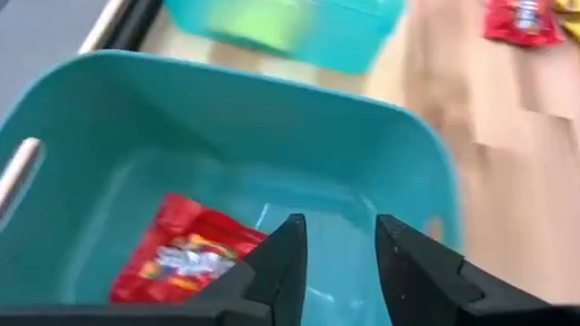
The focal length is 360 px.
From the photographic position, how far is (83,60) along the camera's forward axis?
0.180 meters

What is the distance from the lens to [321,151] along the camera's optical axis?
0.216 meters

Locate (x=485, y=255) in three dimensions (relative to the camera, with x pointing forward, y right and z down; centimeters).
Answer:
(23.1, 13.0, 6.2)

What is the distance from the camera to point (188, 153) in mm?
239

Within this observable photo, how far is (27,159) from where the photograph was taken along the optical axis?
0.567ft

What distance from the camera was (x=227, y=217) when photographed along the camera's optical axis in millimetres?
222

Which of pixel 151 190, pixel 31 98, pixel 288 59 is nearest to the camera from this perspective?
pixel 31 98

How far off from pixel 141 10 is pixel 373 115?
208 mm

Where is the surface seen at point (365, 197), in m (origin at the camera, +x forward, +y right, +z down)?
(0.235, 0.049, 0.023)

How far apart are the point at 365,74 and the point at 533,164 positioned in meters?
0.149

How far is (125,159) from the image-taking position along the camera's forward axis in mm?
233

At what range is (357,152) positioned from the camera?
0.691ft

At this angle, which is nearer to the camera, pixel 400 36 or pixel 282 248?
pixel 282 248

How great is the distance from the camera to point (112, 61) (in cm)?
18.5

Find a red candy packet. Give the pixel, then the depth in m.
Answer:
(179, 257), 0.202 m

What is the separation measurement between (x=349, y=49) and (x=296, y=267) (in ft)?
0.745

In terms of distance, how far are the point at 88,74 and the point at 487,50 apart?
1.042ft

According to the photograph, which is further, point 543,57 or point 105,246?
point 543,57
